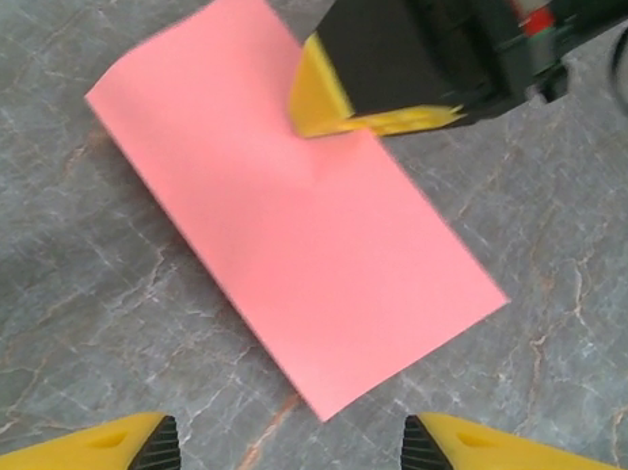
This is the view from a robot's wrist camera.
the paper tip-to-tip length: 183 millimeters.
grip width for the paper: 93 millimeters.
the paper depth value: 229 millimeters.
